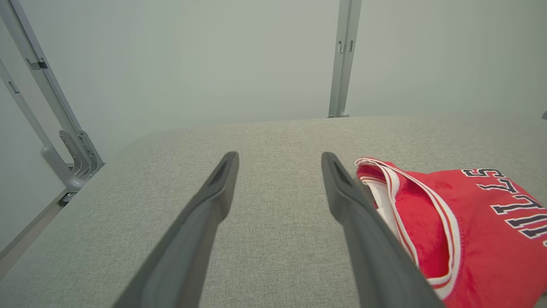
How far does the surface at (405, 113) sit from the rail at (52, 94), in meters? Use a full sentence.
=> The 3D distance between the rail at (52, 94) and the surface at (405, 113) comes to 1.324 m.
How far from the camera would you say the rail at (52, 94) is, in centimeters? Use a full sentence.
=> The rail at (52, 94) sits 69.4 cm from the camera.
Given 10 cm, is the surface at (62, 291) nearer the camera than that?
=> no
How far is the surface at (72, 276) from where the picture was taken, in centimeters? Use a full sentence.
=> From where the picture was taken, the surface at (72, 276) is about 20.6 cm away.
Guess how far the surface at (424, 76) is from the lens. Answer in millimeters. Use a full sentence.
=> From the viewpoint of this photo, the surface at (424, 76) is 755 mm away.
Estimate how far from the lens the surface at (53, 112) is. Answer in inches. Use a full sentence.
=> Seen from the camera, the surface at (53, 112) lies at a depth of 28.8 in.
